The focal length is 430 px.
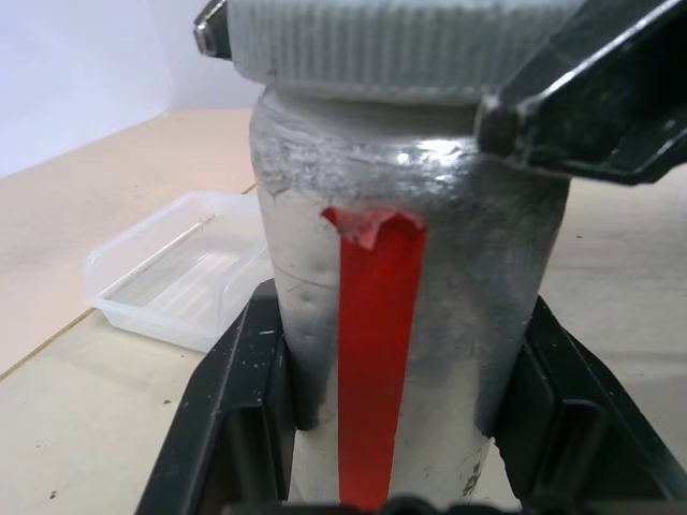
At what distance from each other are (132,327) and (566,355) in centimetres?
24.1

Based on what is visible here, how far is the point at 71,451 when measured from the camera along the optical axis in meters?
0.180

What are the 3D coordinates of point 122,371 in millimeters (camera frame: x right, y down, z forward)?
(-117, 59, 219)

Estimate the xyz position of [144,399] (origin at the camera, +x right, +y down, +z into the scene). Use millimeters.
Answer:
(-96, 68, 201)

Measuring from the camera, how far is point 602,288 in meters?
0.230

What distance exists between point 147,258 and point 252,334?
26.3 cm

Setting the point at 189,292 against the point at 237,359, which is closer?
the point at 237,359

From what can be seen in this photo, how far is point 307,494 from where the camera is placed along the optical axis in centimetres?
9.2

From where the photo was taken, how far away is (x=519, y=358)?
6.9 cm

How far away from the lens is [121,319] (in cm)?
24.6

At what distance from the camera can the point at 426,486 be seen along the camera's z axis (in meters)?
0.079

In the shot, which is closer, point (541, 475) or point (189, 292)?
point (541, 475)

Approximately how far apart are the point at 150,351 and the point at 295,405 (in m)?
0.184

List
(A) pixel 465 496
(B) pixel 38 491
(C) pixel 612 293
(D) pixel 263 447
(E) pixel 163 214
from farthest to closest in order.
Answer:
(E) pixel 163 214 → (C) pixel 612 293 → (B) pixel 38 491 → (A) pixel 465 496 → (D) pixel 263 447

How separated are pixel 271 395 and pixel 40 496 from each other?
16.7 centimetres

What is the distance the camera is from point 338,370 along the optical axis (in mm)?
62

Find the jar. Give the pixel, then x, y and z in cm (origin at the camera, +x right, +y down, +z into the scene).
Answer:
(403,323), at (0.8, 0.9, 5.7)

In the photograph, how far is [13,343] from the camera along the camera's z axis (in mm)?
249
